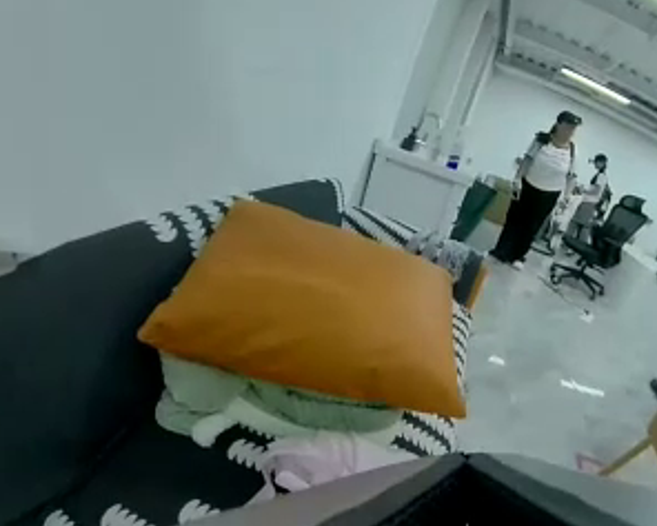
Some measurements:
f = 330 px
Distance of the pink cloth @ x=307, y=464 from the lens?
a. 43.5 centimeters b. 90.4 centimeters
Answer: a
How far away does the surface at x=247, y=322 sit from the point where this was shot?
a. 51.8 centimeters b. 26.0 centimeters
Answer: a
Depth to the surface at x=520, y=356, please.
a. 96.9 centimeters b. 248.3 centimeters c. 155.1 centimeters d. 60.5 centimeters
Answer: c
Any idea how far the surface at x=527, y=12 is from the surface at x=291, y=487?
a. 501.7 centimeters b. 327.0 centimeters
Answer: a
